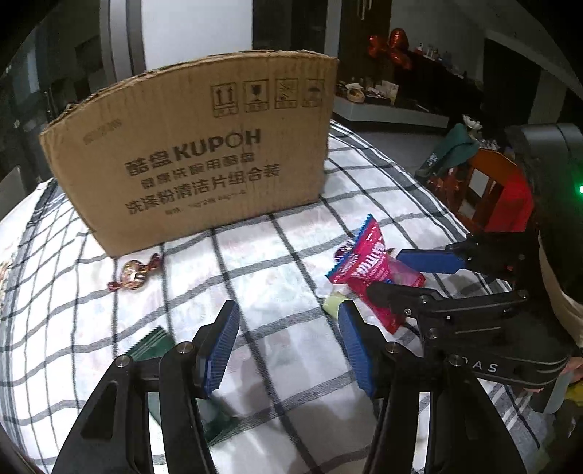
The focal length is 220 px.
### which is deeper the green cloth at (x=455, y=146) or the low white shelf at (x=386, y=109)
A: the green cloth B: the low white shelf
B

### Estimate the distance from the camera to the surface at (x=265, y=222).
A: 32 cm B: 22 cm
B

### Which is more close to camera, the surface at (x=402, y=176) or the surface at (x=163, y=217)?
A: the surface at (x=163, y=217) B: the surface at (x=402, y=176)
A

